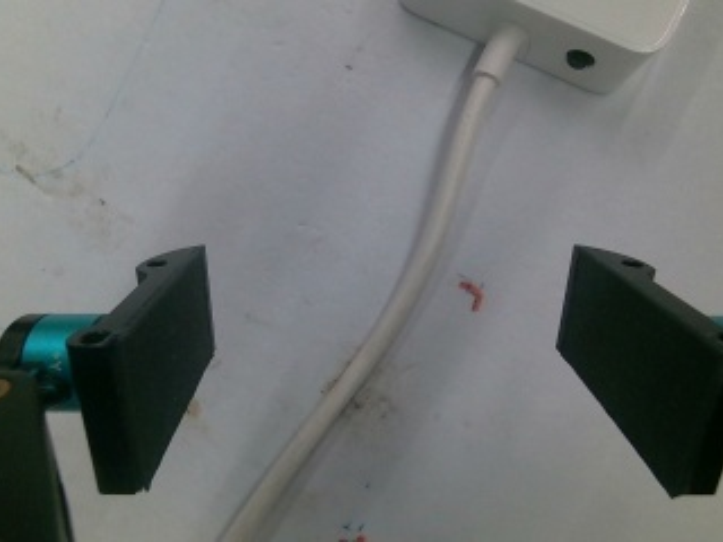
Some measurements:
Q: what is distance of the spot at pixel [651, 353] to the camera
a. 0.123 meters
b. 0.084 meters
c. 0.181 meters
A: b
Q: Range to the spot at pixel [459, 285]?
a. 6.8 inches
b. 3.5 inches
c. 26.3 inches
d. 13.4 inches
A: a
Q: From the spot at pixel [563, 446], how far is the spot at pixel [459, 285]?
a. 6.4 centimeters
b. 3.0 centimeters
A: a
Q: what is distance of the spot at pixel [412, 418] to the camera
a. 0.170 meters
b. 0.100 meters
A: a
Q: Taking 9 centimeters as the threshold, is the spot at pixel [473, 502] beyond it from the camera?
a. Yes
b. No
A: a
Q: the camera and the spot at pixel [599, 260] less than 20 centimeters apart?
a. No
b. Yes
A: b
